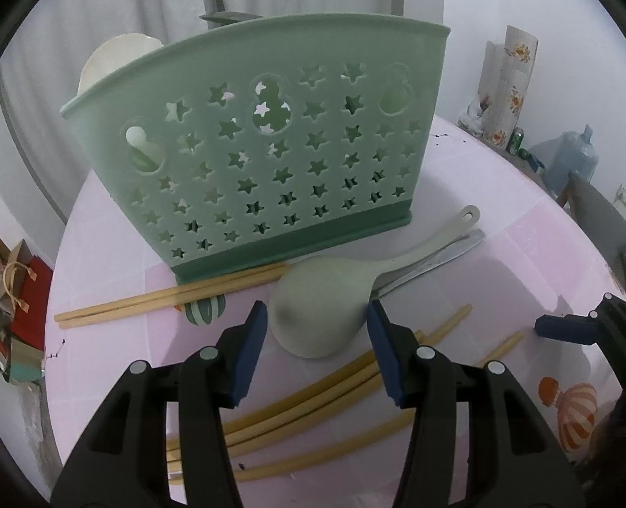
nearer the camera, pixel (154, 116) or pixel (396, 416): pixel (154, 116)
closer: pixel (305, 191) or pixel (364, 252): pixel (305, 191)
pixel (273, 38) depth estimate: 6.5 centimetres
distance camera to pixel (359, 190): 14.5 centimetres
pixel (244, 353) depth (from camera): 8.4 centimetres
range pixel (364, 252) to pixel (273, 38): 14.8 centimetres
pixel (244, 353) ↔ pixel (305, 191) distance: 9.0 centimetres
